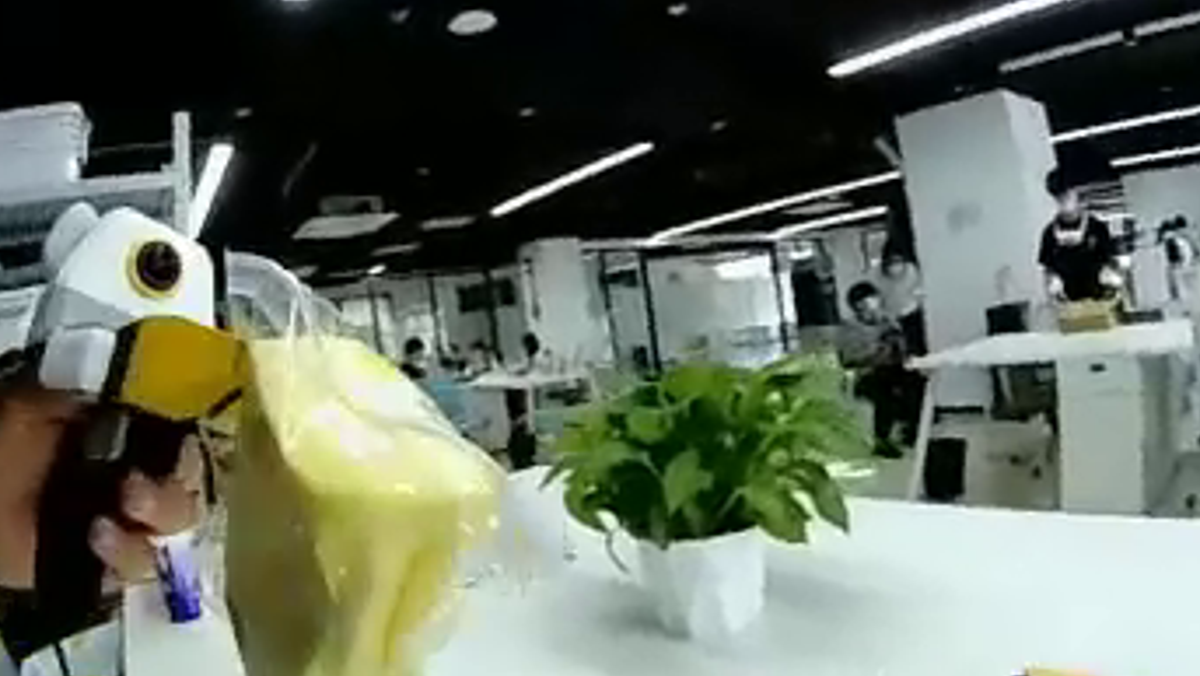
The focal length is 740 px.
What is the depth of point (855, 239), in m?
5.553
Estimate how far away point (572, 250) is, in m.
5.748
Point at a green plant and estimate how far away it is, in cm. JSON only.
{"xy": [697, 453], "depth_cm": 75.6}
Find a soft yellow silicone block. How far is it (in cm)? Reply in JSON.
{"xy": [358, 495], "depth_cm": 12.6}
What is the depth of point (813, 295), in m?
5.278
